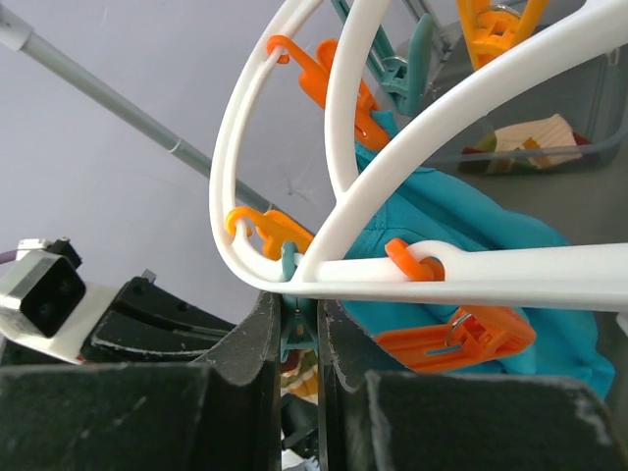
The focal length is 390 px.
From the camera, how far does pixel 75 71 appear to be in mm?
349

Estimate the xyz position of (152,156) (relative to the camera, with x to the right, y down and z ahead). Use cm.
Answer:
(-25.4, -13.0, 60.3)

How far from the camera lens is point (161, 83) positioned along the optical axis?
0.581 metres

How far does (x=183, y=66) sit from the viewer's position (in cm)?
59.0

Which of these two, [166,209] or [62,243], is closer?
[62,243]

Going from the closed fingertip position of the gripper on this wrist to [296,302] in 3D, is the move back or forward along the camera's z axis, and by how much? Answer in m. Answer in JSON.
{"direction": "back", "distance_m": 0.031}

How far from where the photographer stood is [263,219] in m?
0.152

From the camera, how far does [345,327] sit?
99 mm

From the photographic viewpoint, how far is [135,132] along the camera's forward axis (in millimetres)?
578

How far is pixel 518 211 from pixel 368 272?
1.789 feet

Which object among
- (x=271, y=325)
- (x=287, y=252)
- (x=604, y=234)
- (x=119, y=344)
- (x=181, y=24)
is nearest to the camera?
(x=271, y=325)

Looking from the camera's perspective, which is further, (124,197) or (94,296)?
(124,197)

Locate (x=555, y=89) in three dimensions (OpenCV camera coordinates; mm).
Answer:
(396, -244, 621)

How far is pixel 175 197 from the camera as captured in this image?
0.642 meters

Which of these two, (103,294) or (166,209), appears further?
(166,209)

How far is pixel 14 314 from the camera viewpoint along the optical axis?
0.699 feet

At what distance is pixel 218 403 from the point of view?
33 mm

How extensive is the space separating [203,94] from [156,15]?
0.408ft

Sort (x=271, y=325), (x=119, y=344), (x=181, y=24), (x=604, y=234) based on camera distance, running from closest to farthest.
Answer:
(x=271, y=325) < (x=119, y=344) < (x=604, y=234) < (x=181, y=24)

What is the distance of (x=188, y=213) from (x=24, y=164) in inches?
9.38

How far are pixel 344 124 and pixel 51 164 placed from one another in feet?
1.819

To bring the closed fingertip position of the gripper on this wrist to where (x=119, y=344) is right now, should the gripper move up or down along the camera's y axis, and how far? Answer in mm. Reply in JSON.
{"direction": "down", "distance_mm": 44}

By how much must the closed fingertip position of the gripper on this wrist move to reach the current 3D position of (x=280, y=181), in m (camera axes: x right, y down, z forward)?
(-0.062, -0.133, 0.606)

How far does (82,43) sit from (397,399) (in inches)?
25.16

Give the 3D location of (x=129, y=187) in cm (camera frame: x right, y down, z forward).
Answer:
(-28.8, -7.9, 59.5)

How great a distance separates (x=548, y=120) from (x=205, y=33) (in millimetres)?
548

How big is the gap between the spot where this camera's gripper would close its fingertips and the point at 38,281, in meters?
0.170
